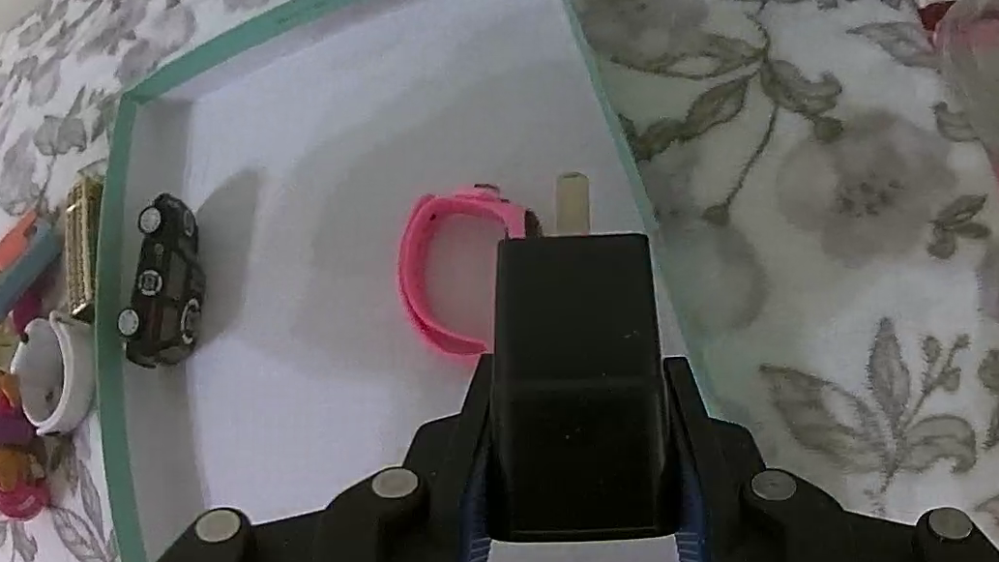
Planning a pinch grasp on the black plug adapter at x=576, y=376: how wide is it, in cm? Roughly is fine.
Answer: About 3 cm
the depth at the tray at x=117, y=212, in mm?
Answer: About 224 mm
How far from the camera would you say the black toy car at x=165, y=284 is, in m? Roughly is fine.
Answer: About 0.20 m
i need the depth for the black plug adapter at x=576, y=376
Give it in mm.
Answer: About 92 mm
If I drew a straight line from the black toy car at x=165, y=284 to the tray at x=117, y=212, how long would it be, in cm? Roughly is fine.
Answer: About 7 cm
